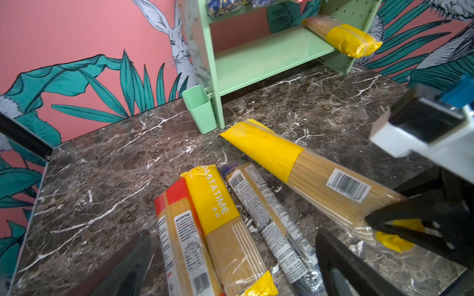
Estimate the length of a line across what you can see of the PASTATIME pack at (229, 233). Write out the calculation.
Physical size ≈ 7.8 cm
Endpoints: (206, 244), (245, 226)
Size in pixels = √((245 − 206)² + (244 − 226)²) = 43 px
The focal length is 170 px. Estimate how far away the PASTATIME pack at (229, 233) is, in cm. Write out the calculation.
Depth = focal length × physical size / size in pixels = 170 × 7.8 / 43 = 30.8 cm
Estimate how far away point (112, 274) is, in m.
0.064
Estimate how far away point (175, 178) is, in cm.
42.5
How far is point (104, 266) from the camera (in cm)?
6.6
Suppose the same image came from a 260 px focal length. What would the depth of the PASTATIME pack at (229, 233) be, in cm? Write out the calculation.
Depth = focal length × physical size / size in pixels = 260 × 7.8 / 43 = 47.2 cm
